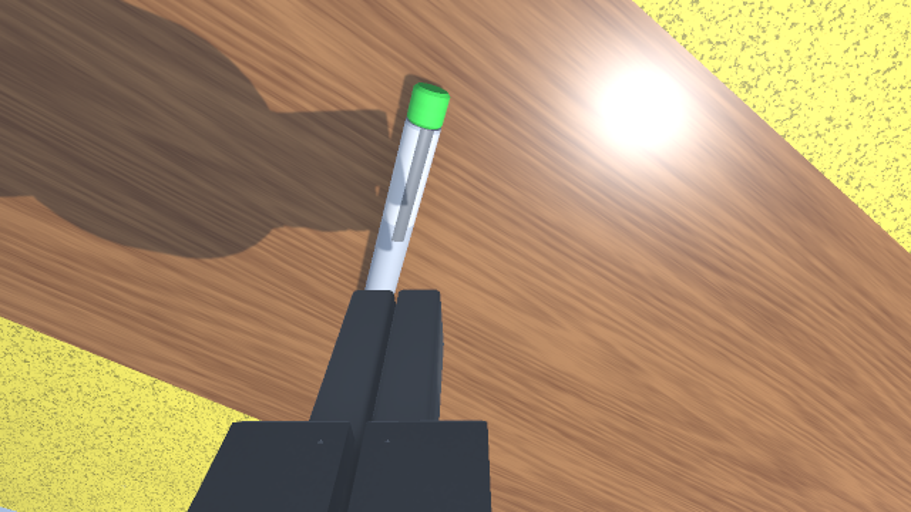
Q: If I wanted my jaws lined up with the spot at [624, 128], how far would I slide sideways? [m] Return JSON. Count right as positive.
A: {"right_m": 0.072}
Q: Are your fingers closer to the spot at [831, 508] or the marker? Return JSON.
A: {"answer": "marker"}
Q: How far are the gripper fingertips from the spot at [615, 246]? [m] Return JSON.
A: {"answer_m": 0.096}
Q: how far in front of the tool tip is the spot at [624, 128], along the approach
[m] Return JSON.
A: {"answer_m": 0.057}
